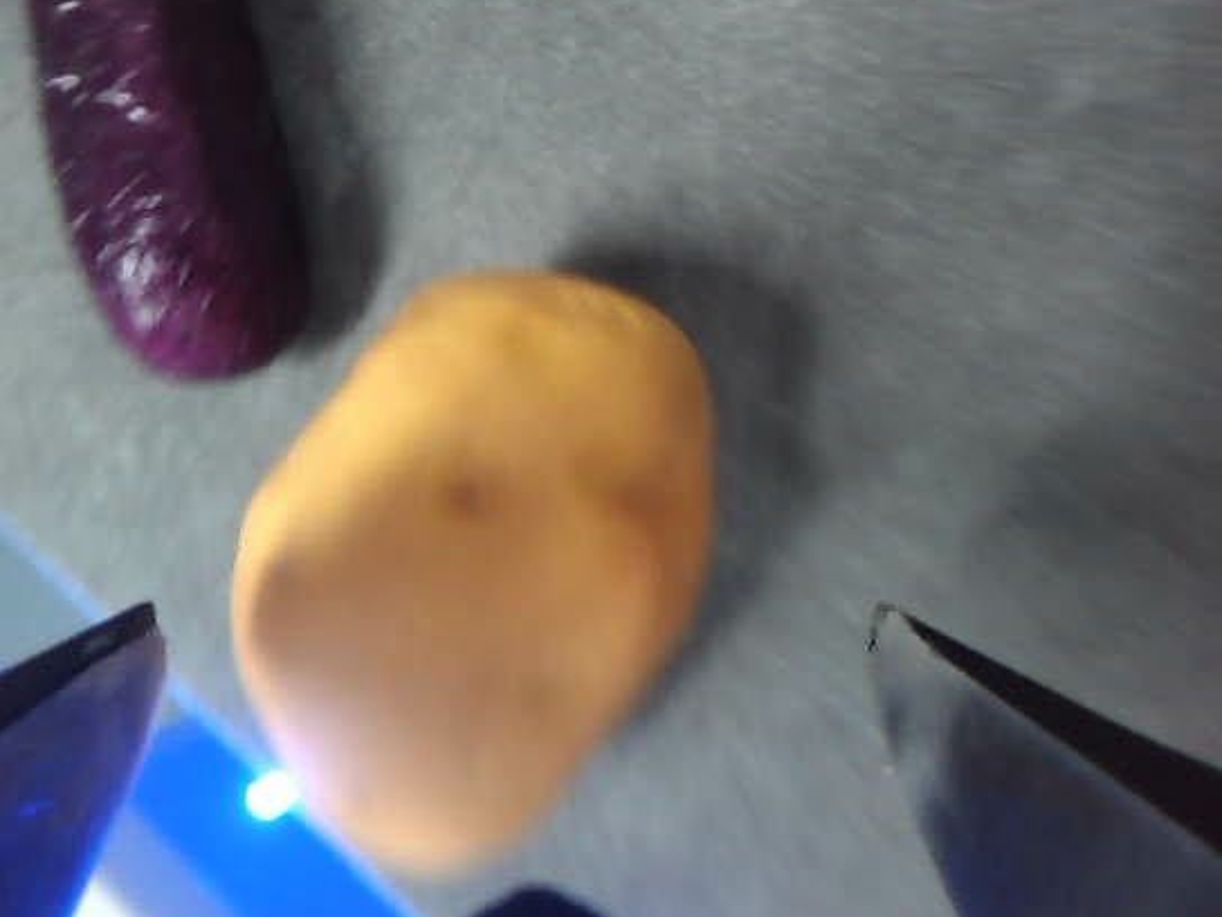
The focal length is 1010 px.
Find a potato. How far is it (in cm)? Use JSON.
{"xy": [470, 572], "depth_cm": 13.0}
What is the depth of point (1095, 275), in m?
0.15
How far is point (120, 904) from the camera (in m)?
0.22
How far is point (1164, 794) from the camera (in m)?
0.09
